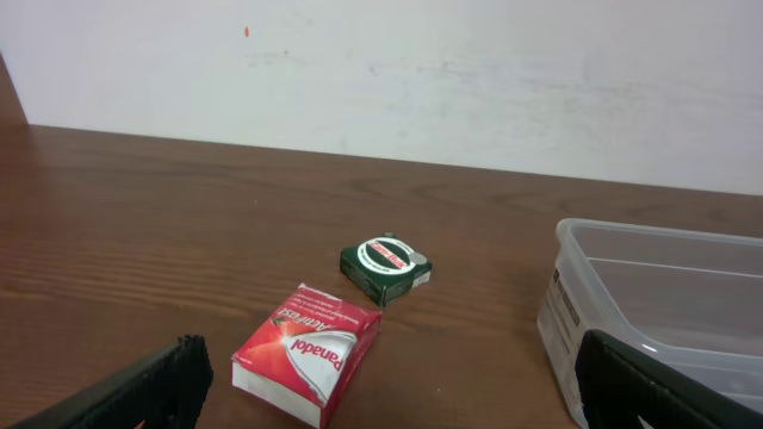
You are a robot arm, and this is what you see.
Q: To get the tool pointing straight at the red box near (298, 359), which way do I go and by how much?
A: left 54 mm, down 118 mm
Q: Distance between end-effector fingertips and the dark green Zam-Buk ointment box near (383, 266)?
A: 253 mm
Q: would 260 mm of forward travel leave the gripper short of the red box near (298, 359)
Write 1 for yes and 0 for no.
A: 0
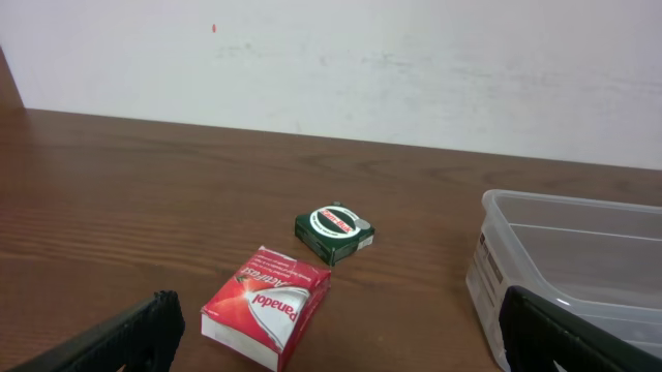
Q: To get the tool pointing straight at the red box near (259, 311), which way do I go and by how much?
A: left 54 mm, down 118 mm
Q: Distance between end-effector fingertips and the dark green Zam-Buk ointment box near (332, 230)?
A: 253 mm
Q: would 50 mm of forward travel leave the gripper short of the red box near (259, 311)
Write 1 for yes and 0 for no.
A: 1
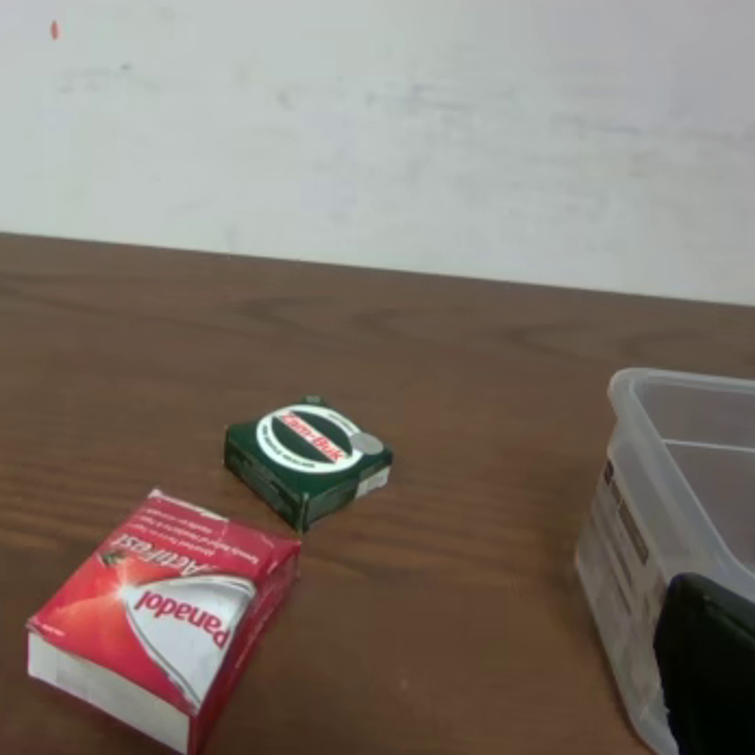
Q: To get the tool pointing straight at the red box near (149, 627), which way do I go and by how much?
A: left 54 mm, down 118 mm
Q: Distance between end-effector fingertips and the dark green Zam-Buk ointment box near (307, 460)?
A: 252 mm
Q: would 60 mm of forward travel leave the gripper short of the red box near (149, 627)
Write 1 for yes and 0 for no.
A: 1
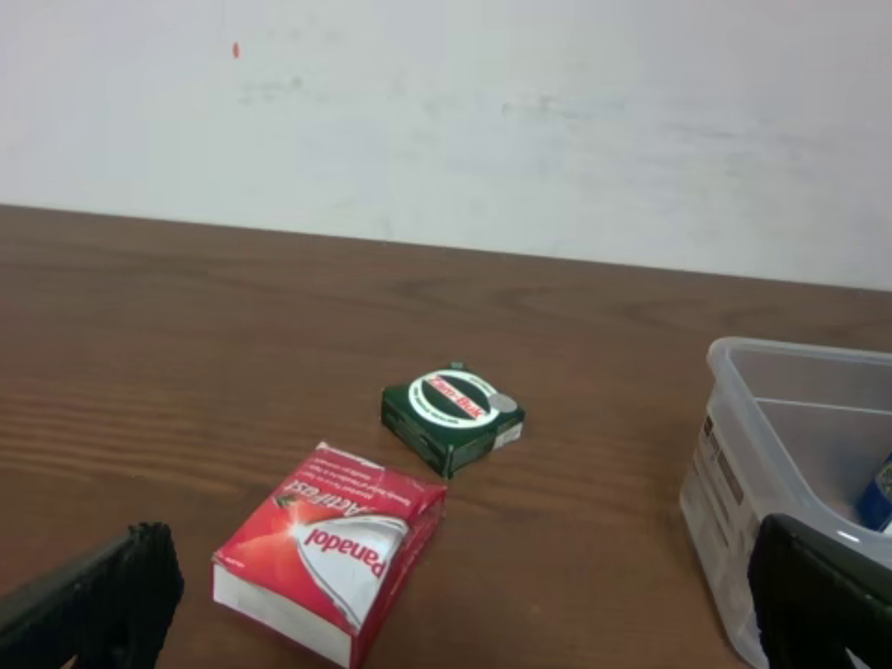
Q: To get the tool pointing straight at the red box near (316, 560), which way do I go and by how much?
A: left 54 mm, down 118 mm
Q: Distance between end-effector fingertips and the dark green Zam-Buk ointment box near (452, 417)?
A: 252 mm
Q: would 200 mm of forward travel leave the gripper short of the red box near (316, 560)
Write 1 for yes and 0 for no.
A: 0
